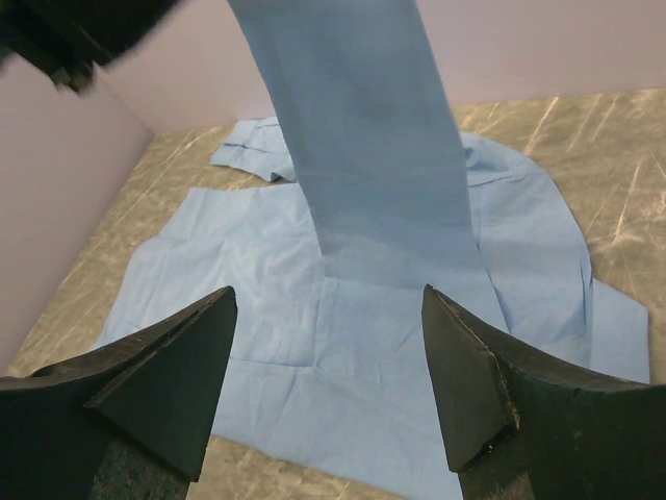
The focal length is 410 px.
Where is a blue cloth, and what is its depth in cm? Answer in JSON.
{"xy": [308, 393], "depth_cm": 43.0}
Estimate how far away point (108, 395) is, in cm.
6.9
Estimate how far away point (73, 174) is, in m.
0.770
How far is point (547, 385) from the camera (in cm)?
6.3
